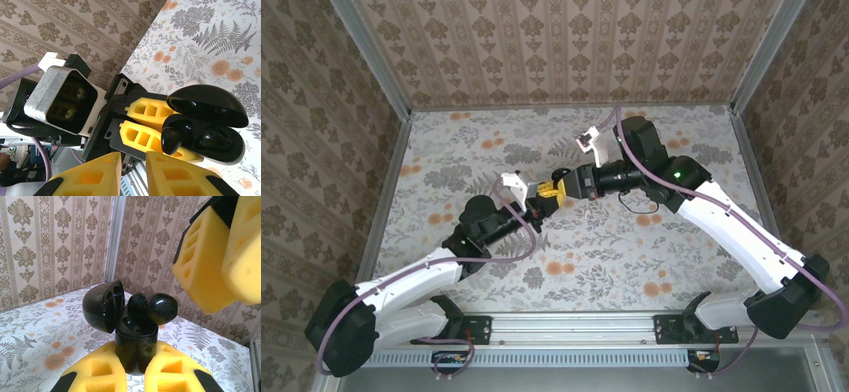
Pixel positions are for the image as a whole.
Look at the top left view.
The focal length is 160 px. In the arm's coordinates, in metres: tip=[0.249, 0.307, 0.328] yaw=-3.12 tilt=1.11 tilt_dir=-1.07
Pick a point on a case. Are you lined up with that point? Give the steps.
Case: pixel (212, 157)
Spot straight below the gripper: (246, 171)
Offset right in the picture ≈ 0.035 m (as if seen from straight overhead; perspective puts the point's pixel left of the landing spot)
Offset up in the picture ≈ -0.001 m
Picture right, in the arm's axes = (cos(yaw), sin(yaw)) = (cos(-3.12), sin(-3.12)) = (-1.000, -0.022)
Picture up, in the arm's axes = (-sin(yaw), cos(yaw)) = (0.022, -1.000)
Move = offset right × picture right + offset up × picture up = 0.035 × (-1.000, -0.022) + (-0.001) × (0.022, -1.000) = (-0.035, 0.000) m
New position = tip + move = (0.249, 0.307) + (-0.035, 0.000) = (0.214, 0.307) m
Distance to move = √((-0.035)² + 0.000²) = 0.035 m
Lined up (within 0.02 m)? 0.035 ≥ 0.02, so no
